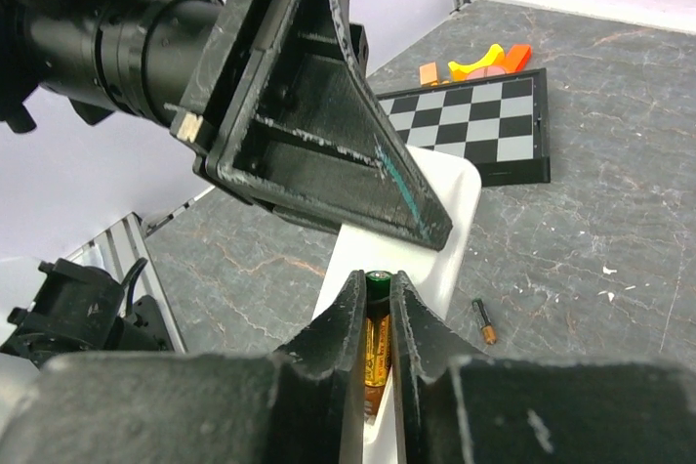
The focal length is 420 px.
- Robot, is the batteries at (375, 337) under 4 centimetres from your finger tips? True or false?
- True
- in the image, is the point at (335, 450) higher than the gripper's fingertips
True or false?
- False
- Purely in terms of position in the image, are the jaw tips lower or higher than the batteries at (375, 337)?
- Higher
